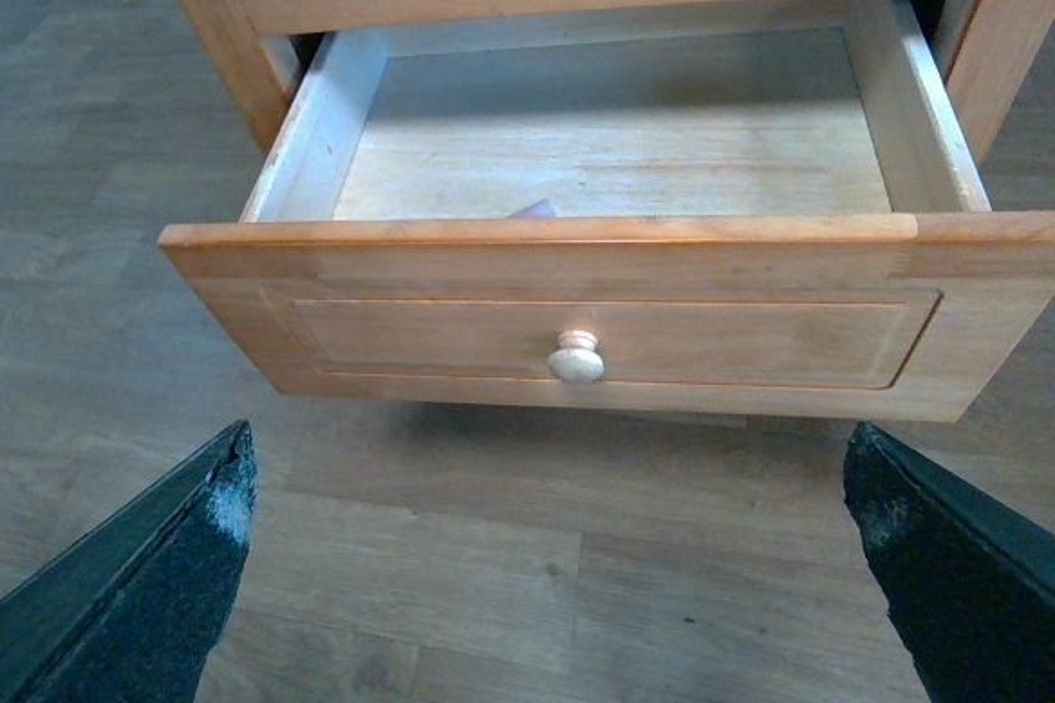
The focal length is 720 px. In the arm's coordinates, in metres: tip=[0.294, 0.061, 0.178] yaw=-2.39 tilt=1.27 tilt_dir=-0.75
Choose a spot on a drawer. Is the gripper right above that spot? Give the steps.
Drawer: at (443, 324)
Going straight down, the gripper lands: below the picture
Error right in the picture ≈ -0.060 m
Error up in the picture ≈ 0.160 m
Picture right, in the arm's axes = (cos(yaw), sin(yaw)) = (cos(-2.39), sin(-2.39)) = (-0.731, -0.683)
Picture up, in the arm's axes = (-sin(yaw), cos(yaw)) = (0.683, -0.731)
Move = error right × picture right + error up × picture up = -0.060 × (-0.731, -0.683) + 0.160 × (0.683, -0.731) = (0.153, -0.076) m
Goal = tip + move = (0.294, 0.061) + (0.153, -0.076) = (0.447, -0.015) m
Distance to move = √(0.153² + (-0.076)²) = 0.171 m
Lined up (within 0.02 m)? 0.171 ≥ 0.02, so no
